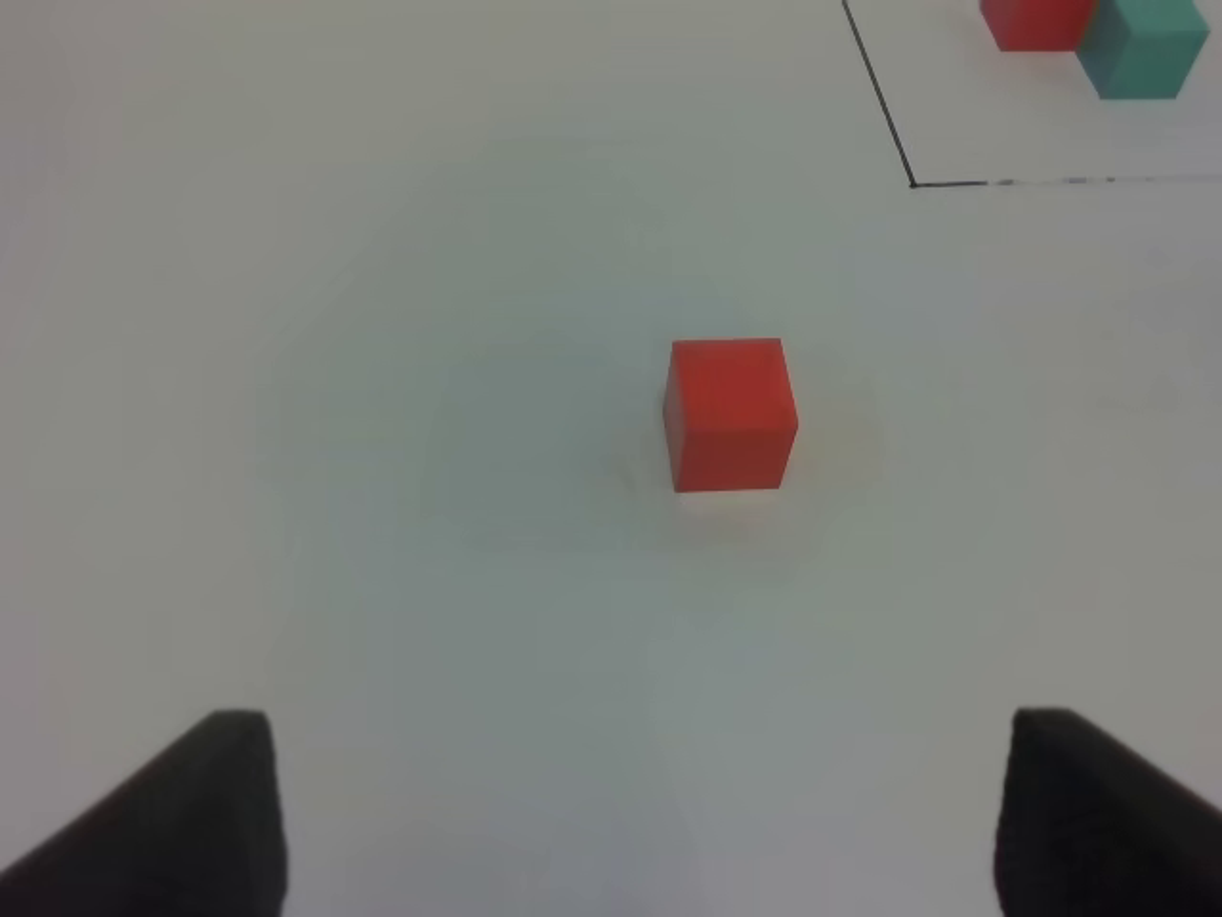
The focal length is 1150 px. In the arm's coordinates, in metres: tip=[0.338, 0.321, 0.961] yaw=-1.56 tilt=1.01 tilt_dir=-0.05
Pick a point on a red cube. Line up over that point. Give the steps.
Red cube: pixel (730, 413)
Where the gripper would land: below the picture
Offset right in the picture ≈ 0.054 m
Offset up in the picture ≈ 0.189 m
Picture right, in the arm's axes = (cos(yaw), sin(yaw)) = (cos(-1.56), sin(-1.56)) = (0.011, -1.000)
Picture up, in the arm's axes = (-sin(yaw), cos(yaw)) = (1.000, 0.011)
Move = offset right * picture right + offset up * picture up = 0.054 * (0.011, -1.000) + 0.189 * (1.000, 0.011) = (0.190, -0.052) m
New position = tip + move = (0.338, 0.321) + (0.190, -0.052) = (0.528, 0.269) m
Length of the move = sqrt(0.190^2 + (-0.052)^2) = 0.197 m
Lined up before moving (within 0.02 m)? 0.197 >= 0.02, so no
